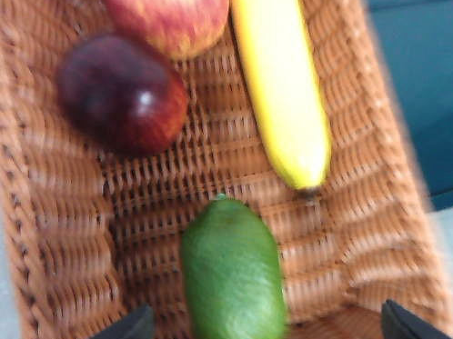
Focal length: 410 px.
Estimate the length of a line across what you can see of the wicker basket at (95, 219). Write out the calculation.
Physical size ≈ 19.2 cm
Edge pixels: (5, 232), (409, 169)
Size in pixels = √((409 − 5)² + (232 − 169)²) = 409 px
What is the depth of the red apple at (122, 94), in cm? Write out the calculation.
Physical size ≈ 5.1 cm
Edge pixels: (96, 138), (150, 49)
Size in pixels = √((150 − 96)² + (138 − 49)²) = 104 px
Depth = focal length × physical size / size in pixels = 410 × 5.1 / 104 = 20.1 cm
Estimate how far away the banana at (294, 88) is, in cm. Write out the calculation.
Physical size ≈ 3.9 cm
Edge pixels: (250, 98), (318, 83)
Size in pixels = √((318 − 250)² + (98 − 83)²) = 70 px
Depth = focal length × physical size / size in pixels = 410 × 3.9 / 70 = 22.8 cm
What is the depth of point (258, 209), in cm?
25.5
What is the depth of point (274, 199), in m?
0.257
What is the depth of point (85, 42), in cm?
19.7
